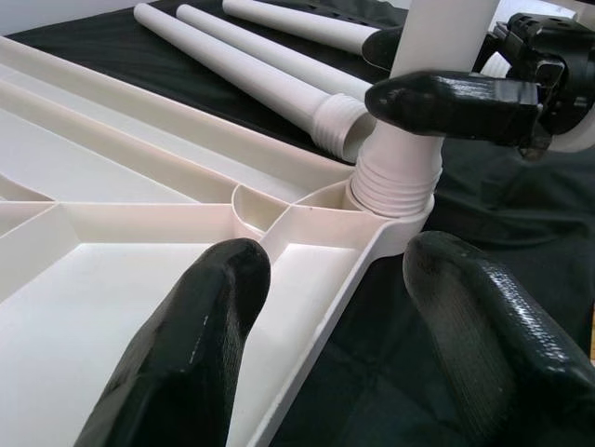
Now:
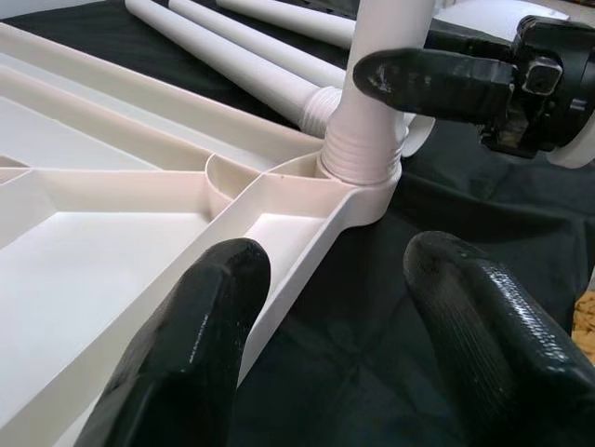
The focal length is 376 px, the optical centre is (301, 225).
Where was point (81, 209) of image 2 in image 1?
[105, 238]
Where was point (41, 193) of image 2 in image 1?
[64, 224]
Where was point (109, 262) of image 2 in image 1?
[137, 294]
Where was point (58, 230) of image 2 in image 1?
[84, 262]
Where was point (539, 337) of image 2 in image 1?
on the gripper
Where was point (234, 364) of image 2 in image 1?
on the gripper
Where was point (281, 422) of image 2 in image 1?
out of view
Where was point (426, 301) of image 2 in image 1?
on the gripper
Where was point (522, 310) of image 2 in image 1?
on the gripper
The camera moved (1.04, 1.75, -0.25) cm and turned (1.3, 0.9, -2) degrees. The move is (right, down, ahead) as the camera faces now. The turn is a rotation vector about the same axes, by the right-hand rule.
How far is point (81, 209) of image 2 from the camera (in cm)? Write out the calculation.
In image 1: (105, 238)
Lens distortion: small
Corrected for the turn = (105, 238) rotated by (-1.3, -0.9, 2) degrees = (97, 240)
Disparity in y = 240 - 209 = 31 px
Pixels from centre = 240 - 225 = 15 px
Depth = (focal length · move down - pixels from centre · move ahead) / disparity = (376 · 1.75 - 15 · (-0.25)) / 31 = (658 - (-3.75)) / 31 = 661.75 / 31 = 21.3 cm
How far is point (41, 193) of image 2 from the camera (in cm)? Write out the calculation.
In image 1: (64, 224)
Lens distortion: small
Corrected for the turn = (64, 224) rotated by (-1.3, -0.9, 2) degrees = (56, 224)
Disparity in y = 224 - 193 = 31 px
Pixels from centre = 224 - 225 = -1 px
Depth = (focal length · move down - pixels from centre · move ahead) / disparity = (376 · 1.75 - (-1) · (-0.25)) / 31 = (658 - 0.25) / 31 = 657.75 / 31 = 21.2 cm
